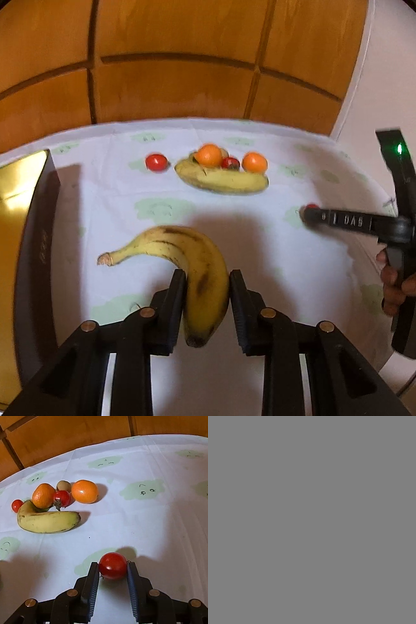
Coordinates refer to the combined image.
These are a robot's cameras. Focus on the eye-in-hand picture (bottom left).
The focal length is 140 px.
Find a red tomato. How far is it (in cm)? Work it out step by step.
Location: (113, 568)
Edges: (99, 565), (127, 565)
Span in the image = 127 − 99 = 28 px
Real span ≈ 2.3 cm
Depth = focal length × real span ÷ span in the image = 140 × 2.3 ÷ 28 = 11.5 cm
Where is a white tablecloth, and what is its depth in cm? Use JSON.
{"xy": [183, 518], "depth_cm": 15.2}
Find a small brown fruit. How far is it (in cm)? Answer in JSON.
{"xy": [64, 485], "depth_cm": 21.2}
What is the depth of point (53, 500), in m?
0.201
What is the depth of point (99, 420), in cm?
28.4
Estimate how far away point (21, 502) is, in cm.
22.1
